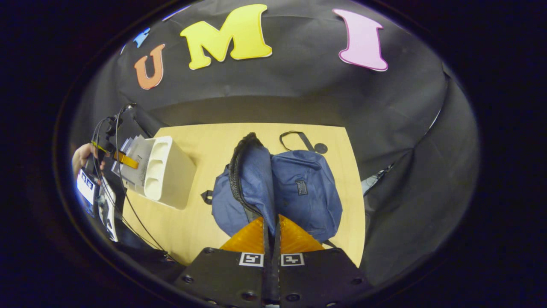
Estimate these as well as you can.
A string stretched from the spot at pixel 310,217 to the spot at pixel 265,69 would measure 58.2 centimeters.
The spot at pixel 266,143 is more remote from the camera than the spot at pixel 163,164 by 24.8 centimeters.
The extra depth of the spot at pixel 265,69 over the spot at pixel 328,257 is 33.2 centimeters.
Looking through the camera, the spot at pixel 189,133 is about 70.4 centimeters away.
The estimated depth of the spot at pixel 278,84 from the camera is 45.2 centimeters.
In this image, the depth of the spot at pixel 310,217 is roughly 36.5 centimeters.
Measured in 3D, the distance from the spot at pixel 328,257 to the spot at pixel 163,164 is 48.2 centimeters.
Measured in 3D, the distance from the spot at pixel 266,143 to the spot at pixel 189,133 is 48.3 centimeters.
